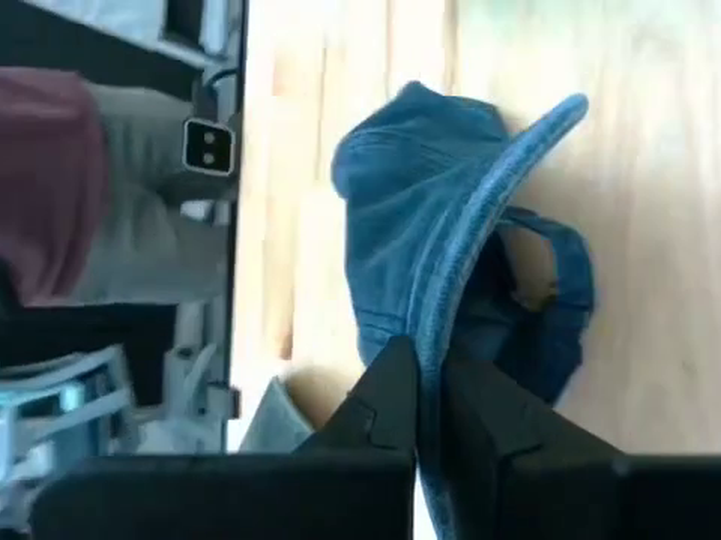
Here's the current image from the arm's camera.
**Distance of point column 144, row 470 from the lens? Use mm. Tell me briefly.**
Around 35 mm.

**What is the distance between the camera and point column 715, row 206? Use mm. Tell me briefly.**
About 182 mm from the camera.

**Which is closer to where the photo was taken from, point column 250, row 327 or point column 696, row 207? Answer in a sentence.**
Point column 696, row 207 is nearer.

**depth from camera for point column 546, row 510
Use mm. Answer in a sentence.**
I'd estimate 46 mm.

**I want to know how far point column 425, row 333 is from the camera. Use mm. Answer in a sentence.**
Its depth is about 93 mm.

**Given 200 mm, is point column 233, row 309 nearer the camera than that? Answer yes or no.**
no

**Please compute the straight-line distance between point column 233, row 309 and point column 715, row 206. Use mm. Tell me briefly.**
Best guess: 375 mm.

